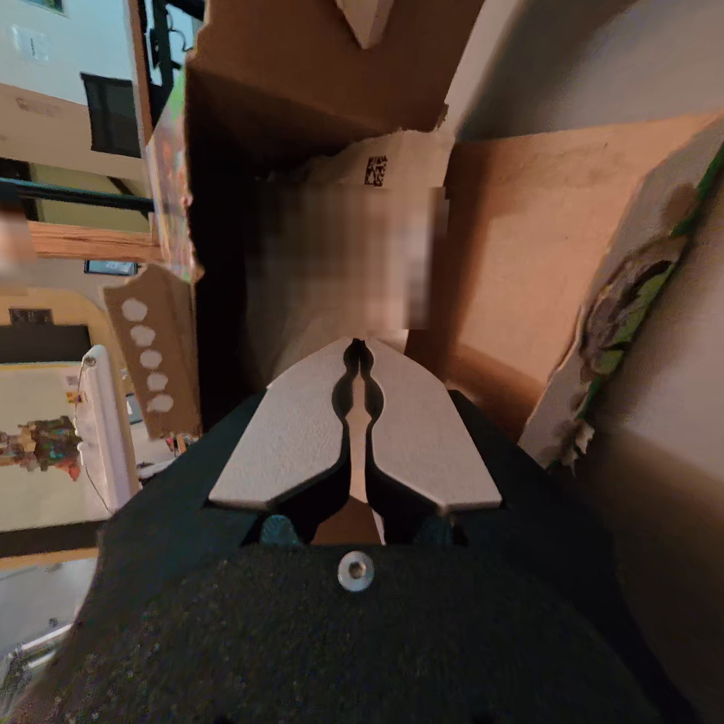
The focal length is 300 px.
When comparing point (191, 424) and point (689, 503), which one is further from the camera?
point (191, 424)

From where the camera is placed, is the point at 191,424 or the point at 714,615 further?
the point at 191,424

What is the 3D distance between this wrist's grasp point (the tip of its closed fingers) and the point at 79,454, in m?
0.421

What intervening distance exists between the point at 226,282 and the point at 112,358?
258mm

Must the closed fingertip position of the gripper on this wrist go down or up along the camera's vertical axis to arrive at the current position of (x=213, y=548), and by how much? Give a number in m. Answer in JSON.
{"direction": "down", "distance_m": 0.043}

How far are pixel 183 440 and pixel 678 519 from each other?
2.348 meters

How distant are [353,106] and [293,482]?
0.119 m

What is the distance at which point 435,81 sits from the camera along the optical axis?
0.361 feet

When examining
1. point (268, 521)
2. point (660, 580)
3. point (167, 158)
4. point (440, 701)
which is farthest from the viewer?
point (167, 158)

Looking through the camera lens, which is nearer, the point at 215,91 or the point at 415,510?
the point at 415,510

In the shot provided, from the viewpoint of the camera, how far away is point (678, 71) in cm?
7.2

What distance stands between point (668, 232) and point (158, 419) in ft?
0.586

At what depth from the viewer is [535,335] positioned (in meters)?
0.104

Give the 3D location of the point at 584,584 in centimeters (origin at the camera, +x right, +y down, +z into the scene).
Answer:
(3.8, 3.8, 5.2)

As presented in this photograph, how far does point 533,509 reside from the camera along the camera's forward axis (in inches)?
2.48

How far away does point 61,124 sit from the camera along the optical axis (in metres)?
3.487

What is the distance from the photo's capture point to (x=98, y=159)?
4058mm

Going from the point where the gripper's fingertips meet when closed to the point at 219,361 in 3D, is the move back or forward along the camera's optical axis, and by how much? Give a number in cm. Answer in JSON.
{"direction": "forward", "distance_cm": 6.8}

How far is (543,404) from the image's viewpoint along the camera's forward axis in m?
0.090

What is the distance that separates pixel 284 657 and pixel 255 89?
0.422ft

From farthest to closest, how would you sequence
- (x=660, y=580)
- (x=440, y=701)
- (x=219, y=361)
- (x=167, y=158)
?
(x=219, y=361) > (x=167, y=158) > (x=660, y=580) > (x=440, y=701)

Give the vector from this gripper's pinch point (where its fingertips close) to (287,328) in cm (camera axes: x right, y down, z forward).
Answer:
(-4.6, -1.1, 4.5)

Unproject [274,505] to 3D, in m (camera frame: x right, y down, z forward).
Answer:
(-0.018, 0.030, 0.062)

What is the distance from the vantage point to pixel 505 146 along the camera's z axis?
0.346ft

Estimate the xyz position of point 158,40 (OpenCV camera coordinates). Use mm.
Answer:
(-873, -1375, 1301)

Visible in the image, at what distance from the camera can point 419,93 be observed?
0.111 m

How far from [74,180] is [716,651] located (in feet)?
23.239
